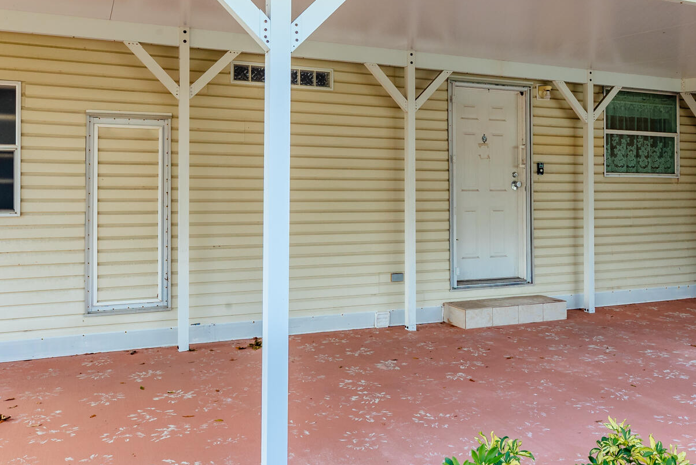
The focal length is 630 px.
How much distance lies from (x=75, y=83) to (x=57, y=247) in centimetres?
131

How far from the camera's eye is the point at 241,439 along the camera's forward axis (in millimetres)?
3410

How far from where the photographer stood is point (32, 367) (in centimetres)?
477

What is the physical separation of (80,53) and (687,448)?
16.2 feet

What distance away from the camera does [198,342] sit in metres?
5.40

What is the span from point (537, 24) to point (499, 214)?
244 cm

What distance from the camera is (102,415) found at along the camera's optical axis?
149 inches

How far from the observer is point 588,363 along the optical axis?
487cm

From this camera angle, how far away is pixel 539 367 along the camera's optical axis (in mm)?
4745

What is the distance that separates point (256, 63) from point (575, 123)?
375 centimetres

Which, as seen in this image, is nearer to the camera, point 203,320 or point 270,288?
point 270,288

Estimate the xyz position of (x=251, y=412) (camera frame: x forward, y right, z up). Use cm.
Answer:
(381, -57, -105)

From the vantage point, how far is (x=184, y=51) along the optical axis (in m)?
4.97

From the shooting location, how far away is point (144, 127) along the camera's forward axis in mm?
5174

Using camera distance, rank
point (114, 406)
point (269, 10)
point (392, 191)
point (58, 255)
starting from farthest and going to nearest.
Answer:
point (392, 191), point (58, 255), point (114, 406), point (269, 10)

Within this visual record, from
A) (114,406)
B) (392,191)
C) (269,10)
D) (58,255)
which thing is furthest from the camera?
(392,191)

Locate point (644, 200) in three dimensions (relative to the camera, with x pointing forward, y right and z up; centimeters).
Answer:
(736, 354, 39)

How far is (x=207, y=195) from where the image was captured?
5369 millimetres

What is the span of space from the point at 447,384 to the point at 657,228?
447 centimetres

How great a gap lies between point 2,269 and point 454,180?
4.09 meters

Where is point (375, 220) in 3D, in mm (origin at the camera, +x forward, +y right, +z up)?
(6026, 270, 133)

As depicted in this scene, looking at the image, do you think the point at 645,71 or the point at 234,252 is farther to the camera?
the point at 645,71

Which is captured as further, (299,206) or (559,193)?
(559,193)
